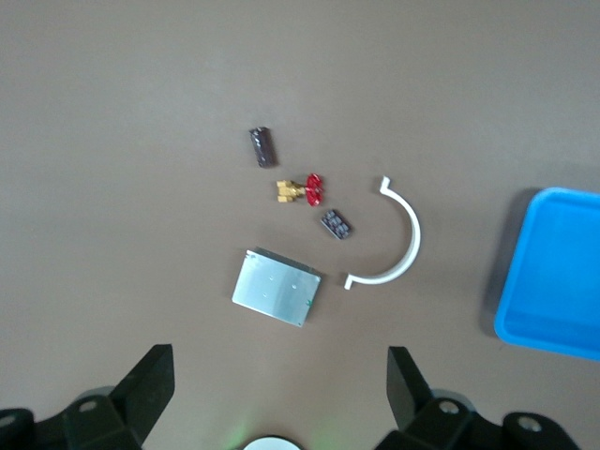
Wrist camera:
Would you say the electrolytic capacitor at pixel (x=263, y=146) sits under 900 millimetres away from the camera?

Yes

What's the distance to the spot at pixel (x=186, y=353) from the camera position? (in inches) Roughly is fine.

28

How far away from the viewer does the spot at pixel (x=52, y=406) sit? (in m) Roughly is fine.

0.76

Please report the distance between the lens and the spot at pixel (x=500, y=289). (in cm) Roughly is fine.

62

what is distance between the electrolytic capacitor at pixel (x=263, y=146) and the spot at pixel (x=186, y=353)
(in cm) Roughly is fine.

42

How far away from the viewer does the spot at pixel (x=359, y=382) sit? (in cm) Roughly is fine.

68

